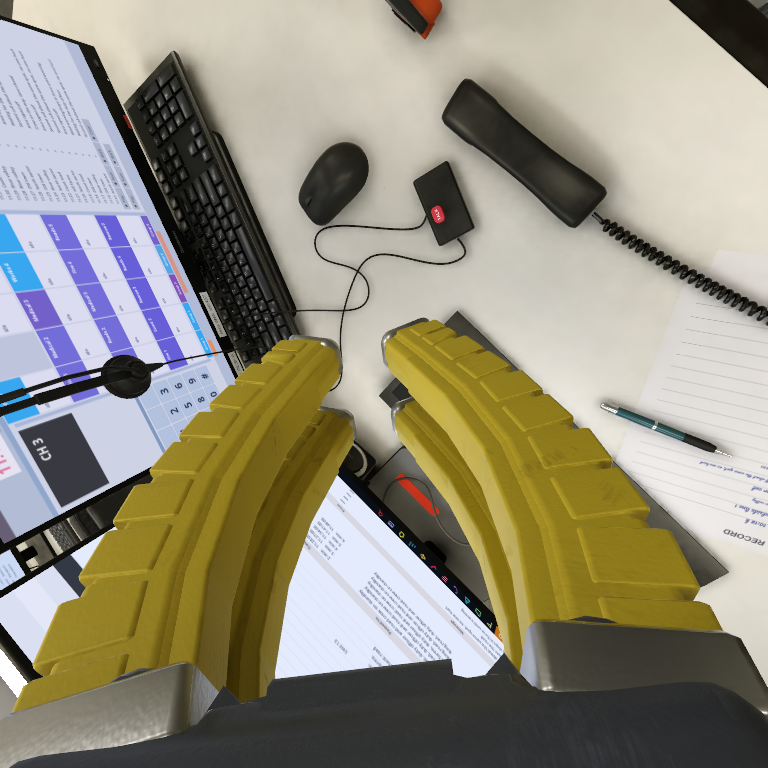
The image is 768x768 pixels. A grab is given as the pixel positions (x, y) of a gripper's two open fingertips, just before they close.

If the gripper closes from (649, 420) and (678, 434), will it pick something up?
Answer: No

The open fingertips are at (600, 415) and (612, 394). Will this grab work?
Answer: No

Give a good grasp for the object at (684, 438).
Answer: [[656, 438], [671, 415]]

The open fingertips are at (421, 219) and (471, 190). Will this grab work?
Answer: Yes

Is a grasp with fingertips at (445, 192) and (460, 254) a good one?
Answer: No

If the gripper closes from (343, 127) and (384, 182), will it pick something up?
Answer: No

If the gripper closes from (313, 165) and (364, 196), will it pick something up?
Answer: Yes

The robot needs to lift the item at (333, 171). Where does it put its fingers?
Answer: [[309, 167], [343, 221]]

